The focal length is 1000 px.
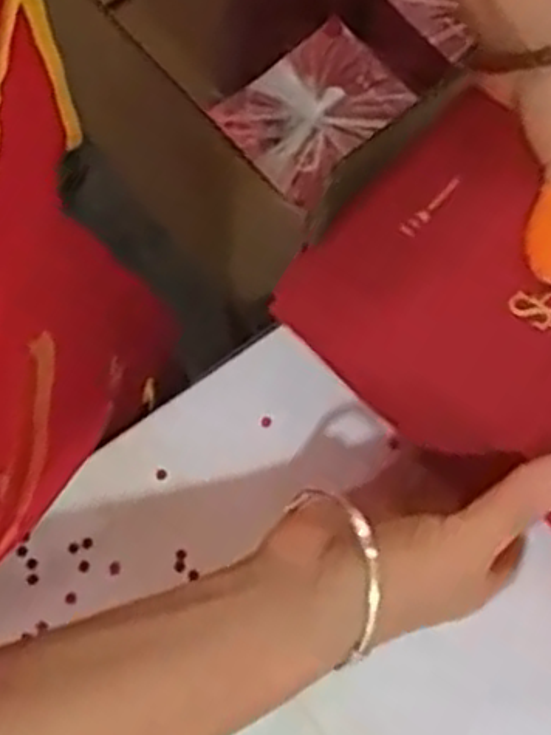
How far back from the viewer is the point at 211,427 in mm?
474

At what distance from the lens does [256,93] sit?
721 mm

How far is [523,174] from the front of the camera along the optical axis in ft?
1.391

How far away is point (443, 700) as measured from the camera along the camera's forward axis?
1.442 ft

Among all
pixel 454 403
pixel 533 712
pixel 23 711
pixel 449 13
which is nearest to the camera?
pixel 23 711

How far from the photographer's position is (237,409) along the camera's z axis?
0.474m

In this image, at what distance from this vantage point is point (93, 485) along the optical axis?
0.467m

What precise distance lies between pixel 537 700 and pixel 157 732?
19.4 centimetres

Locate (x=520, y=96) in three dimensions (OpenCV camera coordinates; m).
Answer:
(0.107, -0.118, 0.423)

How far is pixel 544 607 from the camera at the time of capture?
17.37 inches

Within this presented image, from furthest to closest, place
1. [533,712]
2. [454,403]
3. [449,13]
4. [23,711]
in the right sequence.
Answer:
[449,13] → [533,712] → [454,403] → [23,711]

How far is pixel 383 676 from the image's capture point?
1.457 ft

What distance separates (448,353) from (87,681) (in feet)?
0.596

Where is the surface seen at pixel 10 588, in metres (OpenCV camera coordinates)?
(-0.115, 0.094, 0.451)

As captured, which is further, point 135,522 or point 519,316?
point 135,522

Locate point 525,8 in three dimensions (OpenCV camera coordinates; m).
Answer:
(0.105, -0.150, 0.401)

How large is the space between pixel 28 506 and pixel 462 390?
7.37 inches

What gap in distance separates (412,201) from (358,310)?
55 millimetres

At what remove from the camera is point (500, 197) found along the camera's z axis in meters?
0.423

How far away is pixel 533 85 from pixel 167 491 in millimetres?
243

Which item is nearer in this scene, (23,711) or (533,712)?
(23,711)

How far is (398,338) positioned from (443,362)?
0.020 meters
